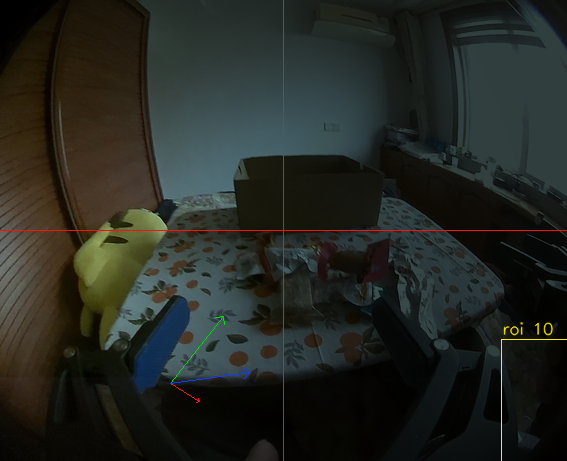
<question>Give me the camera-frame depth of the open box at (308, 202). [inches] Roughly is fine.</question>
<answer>approx. 16 inches</answer>
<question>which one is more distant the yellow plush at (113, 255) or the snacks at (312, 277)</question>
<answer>the yellow plush</answer>
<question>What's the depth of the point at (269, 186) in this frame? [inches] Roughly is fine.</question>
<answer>approx. 15 inches</answer>
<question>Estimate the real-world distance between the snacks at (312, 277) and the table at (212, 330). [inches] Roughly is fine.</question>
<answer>approx. 6 inches</answer>
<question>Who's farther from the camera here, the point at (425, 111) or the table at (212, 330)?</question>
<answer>the point at (425, 111)</answer>
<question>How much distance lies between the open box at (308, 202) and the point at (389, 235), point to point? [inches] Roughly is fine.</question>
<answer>approx. 8 inches</answer>
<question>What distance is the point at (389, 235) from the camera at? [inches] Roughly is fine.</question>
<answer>approx. 17 inches</answer>
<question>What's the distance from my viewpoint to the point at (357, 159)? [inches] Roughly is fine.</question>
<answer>approx. 87 inches</answer>
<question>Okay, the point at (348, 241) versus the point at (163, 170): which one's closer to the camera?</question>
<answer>the point at (348, 241)</answer>
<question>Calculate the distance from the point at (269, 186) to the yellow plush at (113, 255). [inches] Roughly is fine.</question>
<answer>approx. 19 inches</answer>
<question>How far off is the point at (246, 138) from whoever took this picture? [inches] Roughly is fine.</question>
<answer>approx. 79 inches</answer>
